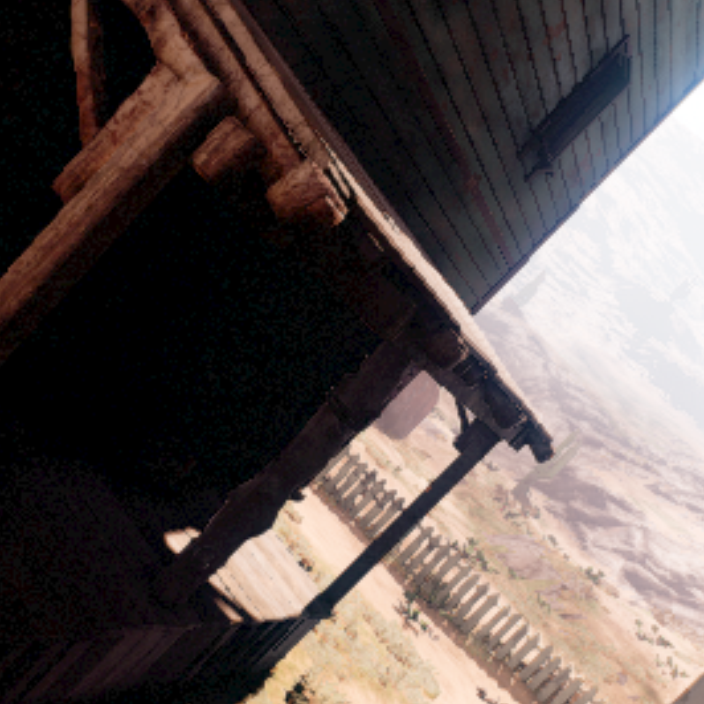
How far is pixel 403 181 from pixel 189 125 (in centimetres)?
499

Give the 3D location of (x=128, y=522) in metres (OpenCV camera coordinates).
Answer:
(-1.71, 1.30, 6.36)

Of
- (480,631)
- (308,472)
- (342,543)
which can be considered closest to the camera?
(308,472)

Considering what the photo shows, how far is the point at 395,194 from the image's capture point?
7.76 meters

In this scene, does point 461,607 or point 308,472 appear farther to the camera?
point 461,607

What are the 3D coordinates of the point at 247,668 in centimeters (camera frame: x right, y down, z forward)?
(-101, 301, 803)

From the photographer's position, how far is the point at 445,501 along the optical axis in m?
30.7

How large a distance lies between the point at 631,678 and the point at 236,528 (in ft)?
63.6

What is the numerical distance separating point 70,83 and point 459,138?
13.5 ft

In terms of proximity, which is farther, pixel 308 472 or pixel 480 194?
pixel 480 194

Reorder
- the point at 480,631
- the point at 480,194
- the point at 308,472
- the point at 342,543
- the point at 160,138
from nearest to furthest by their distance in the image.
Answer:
the point at 160,138 < the point at 308,472 < the point at 480,194 < the point at 342,543 < the point at 480,631

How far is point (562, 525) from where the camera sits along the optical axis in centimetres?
4840

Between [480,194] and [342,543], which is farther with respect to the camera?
[342,543]

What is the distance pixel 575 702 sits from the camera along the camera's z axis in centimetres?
1541

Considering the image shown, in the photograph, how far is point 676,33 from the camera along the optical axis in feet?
30.7

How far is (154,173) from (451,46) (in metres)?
4.55

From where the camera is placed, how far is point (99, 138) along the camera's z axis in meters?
2.97

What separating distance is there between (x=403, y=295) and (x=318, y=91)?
2.30 metres

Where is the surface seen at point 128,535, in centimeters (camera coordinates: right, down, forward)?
(-166, 136, 619)

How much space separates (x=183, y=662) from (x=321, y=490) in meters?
10.1

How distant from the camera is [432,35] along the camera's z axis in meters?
6.53

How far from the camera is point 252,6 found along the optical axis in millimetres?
5146

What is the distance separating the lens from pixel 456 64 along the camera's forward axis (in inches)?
276
